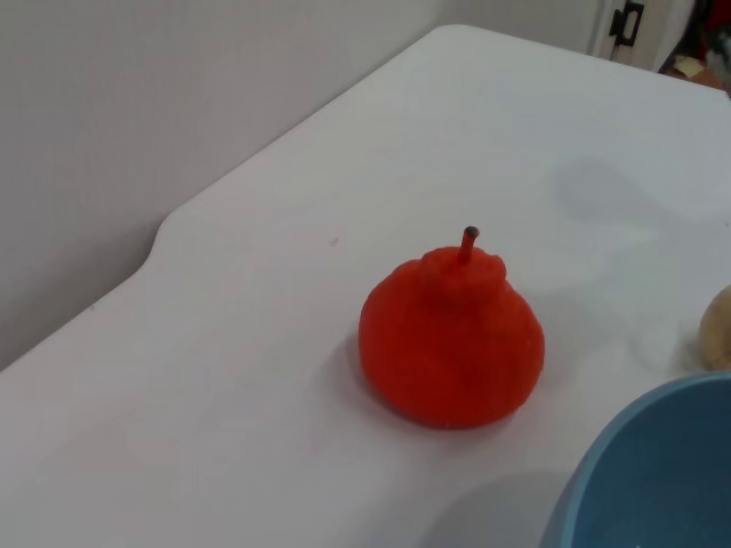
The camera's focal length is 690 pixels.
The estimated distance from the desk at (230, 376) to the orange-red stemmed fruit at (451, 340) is 113mm.
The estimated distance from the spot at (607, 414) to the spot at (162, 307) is 230mm.
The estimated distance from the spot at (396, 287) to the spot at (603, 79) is 367mm.
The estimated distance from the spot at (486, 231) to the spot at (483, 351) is 147mm.
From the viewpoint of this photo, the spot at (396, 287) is 312mm away.
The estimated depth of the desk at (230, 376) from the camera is 338mm.
